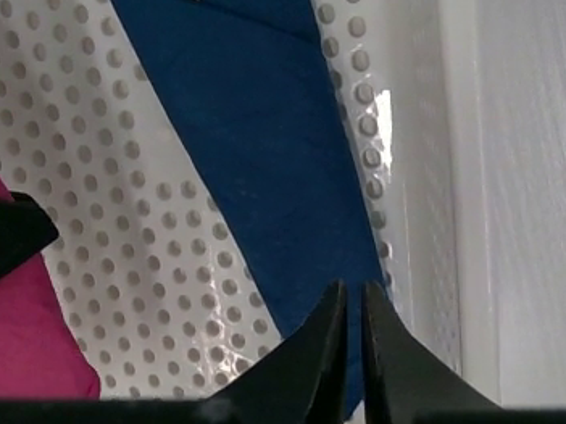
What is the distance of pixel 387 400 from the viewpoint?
0.080 m

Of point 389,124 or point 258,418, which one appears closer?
point 258,418

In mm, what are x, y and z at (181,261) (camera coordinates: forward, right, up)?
(271, -42, -21)

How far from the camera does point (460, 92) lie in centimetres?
22.3

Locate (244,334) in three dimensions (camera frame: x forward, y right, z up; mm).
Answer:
(270, -16, -52)

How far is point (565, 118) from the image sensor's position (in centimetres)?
21.4

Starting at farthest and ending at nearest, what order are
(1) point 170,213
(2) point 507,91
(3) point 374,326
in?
(1) point 170,213 > (2) point 507,91 > (3) point 374,326

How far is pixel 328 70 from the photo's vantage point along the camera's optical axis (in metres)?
0.224

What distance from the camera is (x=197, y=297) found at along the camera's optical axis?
0.895 feet

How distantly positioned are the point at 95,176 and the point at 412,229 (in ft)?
0.435

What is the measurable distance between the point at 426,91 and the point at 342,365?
0.152 metres

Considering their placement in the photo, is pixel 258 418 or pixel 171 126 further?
pixel 171 126

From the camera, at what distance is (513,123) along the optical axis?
0.721 feet

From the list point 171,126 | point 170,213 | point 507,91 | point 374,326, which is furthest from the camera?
point 170,213

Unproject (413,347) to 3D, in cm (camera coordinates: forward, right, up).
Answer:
(10.2, 2.1, -2.2)

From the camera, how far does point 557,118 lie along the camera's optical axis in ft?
0.705

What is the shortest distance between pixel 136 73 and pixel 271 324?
4.48 inches

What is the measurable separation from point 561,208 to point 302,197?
0.314 feet

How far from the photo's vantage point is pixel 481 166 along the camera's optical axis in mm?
227

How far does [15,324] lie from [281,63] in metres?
0.121

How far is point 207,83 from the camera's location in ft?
0.748

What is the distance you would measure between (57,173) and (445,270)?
0.166 m

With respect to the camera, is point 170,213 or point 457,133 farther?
point 170,213
